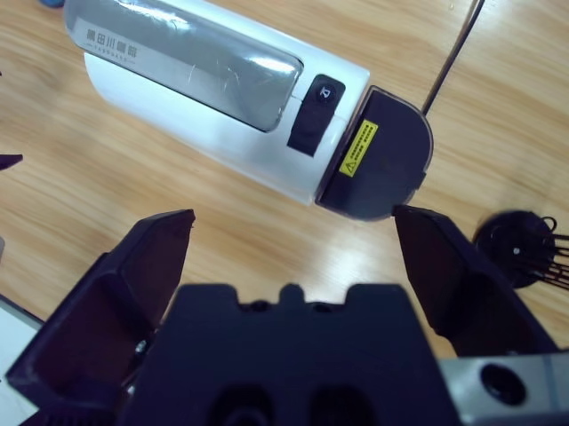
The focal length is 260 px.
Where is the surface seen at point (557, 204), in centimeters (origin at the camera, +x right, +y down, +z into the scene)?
(37.1, -2.8, 35.8)

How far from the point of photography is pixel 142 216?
0.412m

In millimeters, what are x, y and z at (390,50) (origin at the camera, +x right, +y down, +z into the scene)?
(137, -241, 361)

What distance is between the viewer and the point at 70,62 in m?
0.402

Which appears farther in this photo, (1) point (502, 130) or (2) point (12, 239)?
(2) point (12, 239)

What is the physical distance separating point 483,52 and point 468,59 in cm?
2.3

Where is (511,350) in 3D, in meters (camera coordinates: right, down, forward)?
(0.053, 0.030, 0.062)

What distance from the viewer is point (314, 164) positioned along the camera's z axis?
0.567ft

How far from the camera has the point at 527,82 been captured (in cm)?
34.8

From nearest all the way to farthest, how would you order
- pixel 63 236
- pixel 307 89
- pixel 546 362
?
pixel 546 362 → pixel 307 89 → pixel 63 236

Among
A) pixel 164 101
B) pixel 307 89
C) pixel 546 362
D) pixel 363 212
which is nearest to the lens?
pixel 546 362

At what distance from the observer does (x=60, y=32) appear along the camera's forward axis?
1.311ft

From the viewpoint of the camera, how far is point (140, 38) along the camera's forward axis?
16.9 cm

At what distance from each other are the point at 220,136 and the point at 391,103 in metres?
0.136

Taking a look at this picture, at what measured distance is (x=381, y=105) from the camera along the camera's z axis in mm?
209

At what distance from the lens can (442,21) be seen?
352 mm

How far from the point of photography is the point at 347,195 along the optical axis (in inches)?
8.59

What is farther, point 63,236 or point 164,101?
point 63,236

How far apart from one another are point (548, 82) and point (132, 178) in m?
0.613

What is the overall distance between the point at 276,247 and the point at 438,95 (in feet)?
1.018

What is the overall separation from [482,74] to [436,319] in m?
0.414

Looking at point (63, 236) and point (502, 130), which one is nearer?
point (502, 130)

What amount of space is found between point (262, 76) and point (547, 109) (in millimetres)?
416
